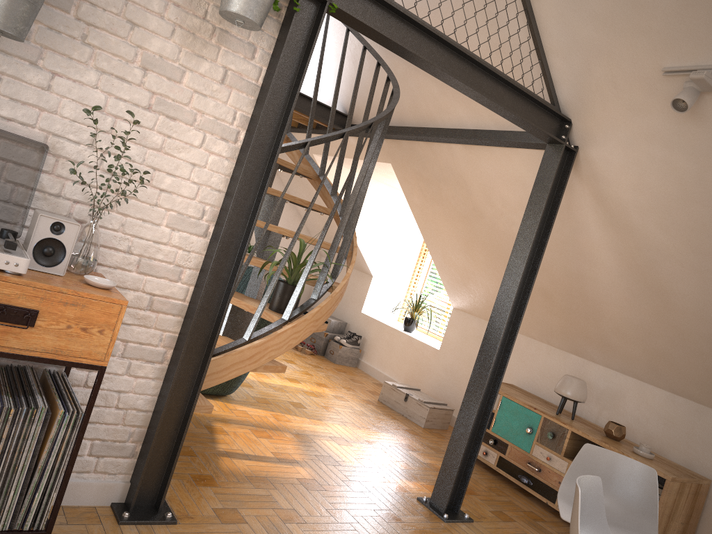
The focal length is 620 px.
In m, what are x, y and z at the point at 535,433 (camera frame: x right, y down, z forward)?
(1.34, 1.44, 4.61)

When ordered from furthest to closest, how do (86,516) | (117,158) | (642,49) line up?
(642,49) > (86,516) > (117,158)

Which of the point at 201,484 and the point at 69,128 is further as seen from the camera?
the point at 201,484

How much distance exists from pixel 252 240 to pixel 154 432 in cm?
548

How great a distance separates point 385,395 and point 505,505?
6.29 feet

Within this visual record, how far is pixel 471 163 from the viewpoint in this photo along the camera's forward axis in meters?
4.70

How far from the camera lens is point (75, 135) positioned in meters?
2.31

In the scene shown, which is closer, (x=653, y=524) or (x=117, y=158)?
(x=117, y=158)

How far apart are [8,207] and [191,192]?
0.68 metres

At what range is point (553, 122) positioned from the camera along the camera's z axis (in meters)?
3.70

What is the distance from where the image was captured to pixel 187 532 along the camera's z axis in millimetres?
2609

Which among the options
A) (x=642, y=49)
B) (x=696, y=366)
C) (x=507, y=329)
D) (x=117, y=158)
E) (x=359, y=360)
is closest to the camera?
(x=117, y=158)

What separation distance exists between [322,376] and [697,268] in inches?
148

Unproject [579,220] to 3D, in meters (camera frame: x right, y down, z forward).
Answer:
(1.51, -0.14, 4.17)

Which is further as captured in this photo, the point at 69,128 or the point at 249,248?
the point at 249,248

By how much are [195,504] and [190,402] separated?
55 centimetres

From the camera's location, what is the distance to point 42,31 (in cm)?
219

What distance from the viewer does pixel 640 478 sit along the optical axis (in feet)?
8.82

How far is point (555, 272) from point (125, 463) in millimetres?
3331

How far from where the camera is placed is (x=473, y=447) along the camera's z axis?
149 inches

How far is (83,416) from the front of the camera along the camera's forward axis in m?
2.07

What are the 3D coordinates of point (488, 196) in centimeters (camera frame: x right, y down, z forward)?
(103, -35, 479)

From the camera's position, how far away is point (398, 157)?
18.0 feet
